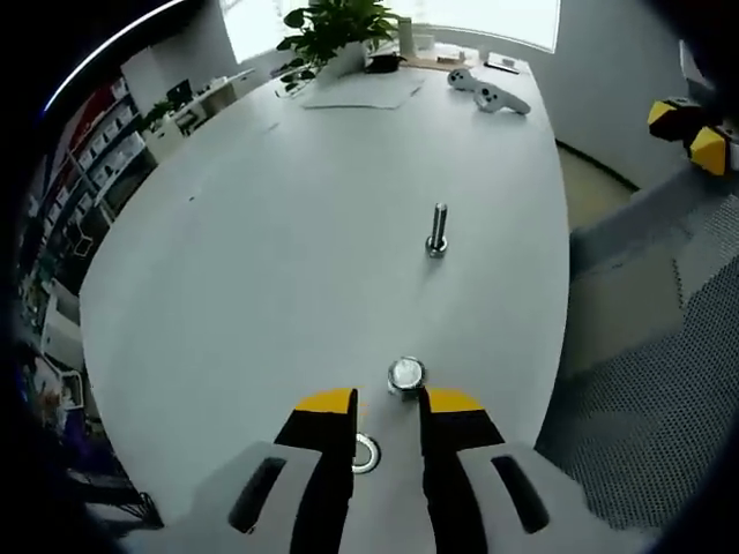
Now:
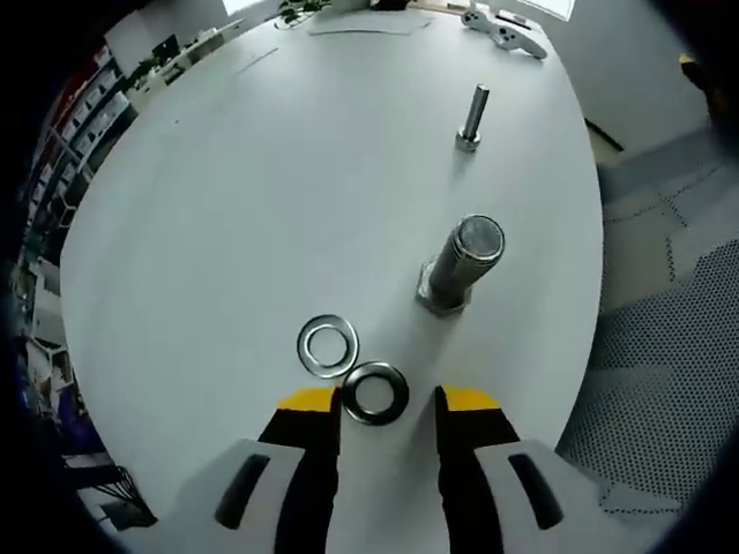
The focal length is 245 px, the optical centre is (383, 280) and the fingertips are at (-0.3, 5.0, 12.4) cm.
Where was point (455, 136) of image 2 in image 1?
[425, 244]
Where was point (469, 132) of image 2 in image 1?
[435, 242]
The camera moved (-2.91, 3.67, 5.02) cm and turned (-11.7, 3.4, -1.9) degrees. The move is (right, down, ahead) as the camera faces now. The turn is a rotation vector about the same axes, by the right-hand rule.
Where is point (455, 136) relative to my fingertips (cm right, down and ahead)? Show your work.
Match in image 1: (425, 244)
Lens distortion: too large to triangulate
Estimated depth ~ 16.6 cm
Right of the camera ~ 5.7 cm
Down from the camera ~ -11.5 cm
From the fingertips = (right, down, depth) - fingertips = (5.7, -11.5, 16.6) - (-0.3, 5.0, 12.4) = (6.0, -16.5, 4.2) cm
Between the fingers? no
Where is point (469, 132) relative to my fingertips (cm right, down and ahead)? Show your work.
Match in image 1: (435, 242)
Lens distortion: too large to triangulate
Estimated depth ~ 15.3 cm
Right of the camera ~ 6.5 cm
Down from the camera ~ -11.3 cm
From the fingertips = (right, down, depth) - fingertips = (6.5, -11.3, 15.3) - (-0.3, 5.0, 12.4) = (6.8, -16.3, 2.9) cm
Between the fingers? no
